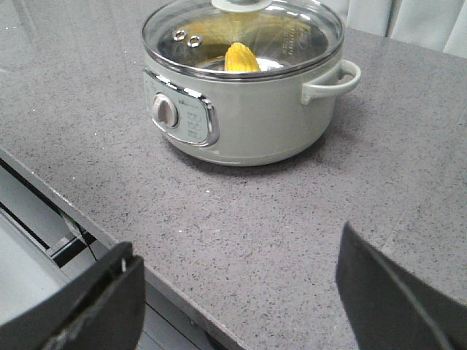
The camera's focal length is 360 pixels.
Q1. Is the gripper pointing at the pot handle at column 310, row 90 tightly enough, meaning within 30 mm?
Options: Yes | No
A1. No

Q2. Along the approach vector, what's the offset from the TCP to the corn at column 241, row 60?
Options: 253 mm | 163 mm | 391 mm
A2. 391 mm

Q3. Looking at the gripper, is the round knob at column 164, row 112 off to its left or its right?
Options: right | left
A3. left

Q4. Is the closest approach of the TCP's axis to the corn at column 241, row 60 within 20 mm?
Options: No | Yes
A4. No

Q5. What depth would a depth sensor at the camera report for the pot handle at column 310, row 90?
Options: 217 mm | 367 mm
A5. 367 mm

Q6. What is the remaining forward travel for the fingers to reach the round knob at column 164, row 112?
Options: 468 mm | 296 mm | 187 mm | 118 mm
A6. 296 mm

